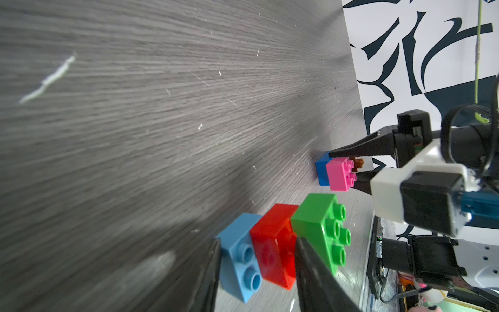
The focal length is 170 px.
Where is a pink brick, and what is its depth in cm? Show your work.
Location: (342, 179)
Opposite edges: (327, 176), (351, 172)
Span in pixels = √((351 − 327)² + (176 − 172)²) = 24 px
Physical span ≈ 2.7 cm
Distance from the camera = focal length × physical span ÷ span in pixels = 170 × 2.7 ÷ 24 = 19.1 cm
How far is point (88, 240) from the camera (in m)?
0.063
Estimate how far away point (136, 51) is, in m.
0.081
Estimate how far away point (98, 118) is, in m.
0.068
